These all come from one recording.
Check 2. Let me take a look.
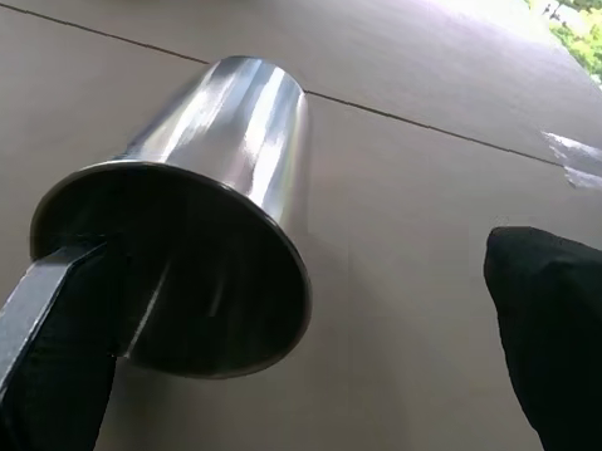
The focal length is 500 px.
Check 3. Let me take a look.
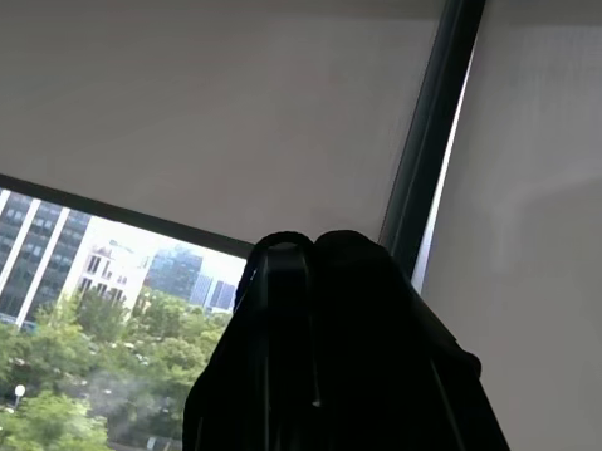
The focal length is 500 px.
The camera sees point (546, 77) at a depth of sixty-two centimetres.
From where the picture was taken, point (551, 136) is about sixty centimetres away.
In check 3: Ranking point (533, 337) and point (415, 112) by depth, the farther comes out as point (415, 112).
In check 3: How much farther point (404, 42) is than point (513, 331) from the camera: fourteen centimetres.
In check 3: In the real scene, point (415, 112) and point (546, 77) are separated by sixteen centimetres, point to point.
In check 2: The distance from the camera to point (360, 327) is fifteen centimetres.
